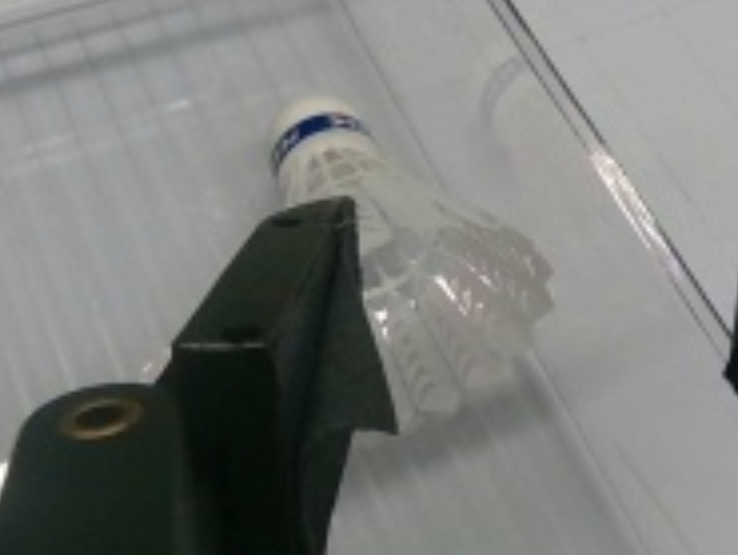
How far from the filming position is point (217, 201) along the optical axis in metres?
0.234

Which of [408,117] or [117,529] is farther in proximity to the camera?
[408,117]

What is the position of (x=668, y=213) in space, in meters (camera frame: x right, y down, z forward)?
(0.083, -0.018, 0.232)

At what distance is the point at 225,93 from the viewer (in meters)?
0.250

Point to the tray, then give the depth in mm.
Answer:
(229,149), 241 mm

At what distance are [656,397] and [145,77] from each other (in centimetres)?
16.2

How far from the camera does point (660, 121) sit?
0.807 ft

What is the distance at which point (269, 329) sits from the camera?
8.2 cm

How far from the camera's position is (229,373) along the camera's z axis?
0.080 meters

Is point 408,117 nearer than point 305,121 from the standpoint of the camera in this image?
No

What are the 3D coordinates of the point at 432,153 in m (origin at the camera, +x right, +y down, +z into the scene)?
(0.018, -0.034, 0.242)

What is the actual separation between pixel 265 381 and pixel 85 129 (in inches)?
7.23

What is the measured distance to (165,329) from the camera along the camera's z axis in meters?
0.218

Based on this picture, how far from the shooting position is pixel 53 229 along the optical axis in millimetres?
231

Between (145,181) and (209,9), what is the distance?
0.060 meters

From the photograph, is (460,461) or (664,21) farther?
(664,21)

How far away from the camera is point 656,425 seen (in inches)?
8.04

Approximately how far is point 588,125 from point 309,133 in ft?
0.284
